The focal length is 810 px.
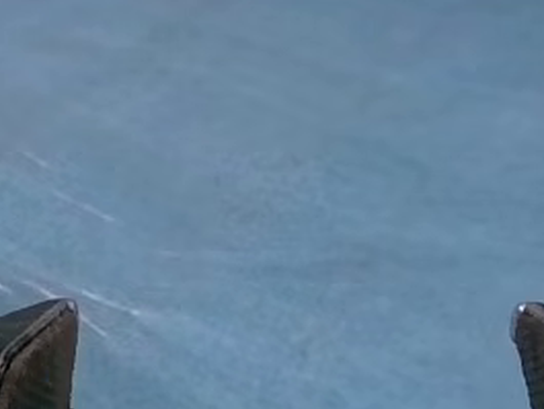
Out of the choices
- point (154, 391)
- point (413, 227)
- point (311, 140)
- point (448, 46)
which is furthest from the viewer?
point (448, 46)

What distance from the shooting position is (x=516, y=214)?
0.24 meters

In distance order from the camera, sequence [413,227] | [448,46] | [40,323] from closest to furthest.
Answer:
[40,323] → [413,227] → [448,46]

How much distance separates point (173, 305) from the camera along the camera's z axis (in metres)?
0.22

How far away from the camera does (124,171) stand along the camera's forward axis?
0.880ft

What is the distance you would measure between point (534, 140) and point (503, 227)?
0.140 feet

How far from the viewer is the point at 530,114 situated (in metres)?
0.28

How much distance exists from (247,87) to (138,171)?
57 mm

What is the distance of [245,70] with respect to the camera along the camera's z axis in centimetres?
30.9

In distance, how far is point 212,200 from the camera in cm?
25.5

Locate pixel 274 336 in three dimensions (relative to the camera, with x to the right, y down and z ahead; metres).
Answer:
(0.000, 0.035, 0.215)

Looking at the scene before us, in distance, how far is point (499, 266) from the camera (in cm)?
23.0

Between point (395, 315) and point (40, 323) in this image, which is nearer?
point (40, 323)

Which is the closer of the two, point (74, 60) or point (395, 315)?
point (395, 315)

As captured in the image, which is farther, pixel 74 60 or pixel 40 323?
pixel 74 60

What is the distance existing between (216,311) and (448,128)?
10.6 centimetres

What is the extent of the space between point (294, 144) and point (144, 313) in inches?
3.27

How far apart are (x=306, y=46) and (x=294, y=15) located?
24mm

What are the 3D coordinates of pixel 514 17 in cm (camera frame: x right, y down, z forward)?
(9.2, -7.1, 32.5)

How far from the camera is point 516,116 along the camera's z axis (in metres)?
0.28

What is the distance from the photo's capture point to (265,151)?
10.71 inches

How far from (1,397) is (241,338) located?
14.5 centimetres

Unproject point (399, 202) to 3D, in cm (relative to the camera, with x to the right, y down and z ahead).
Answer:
(3.8, 0.0, 25.1)
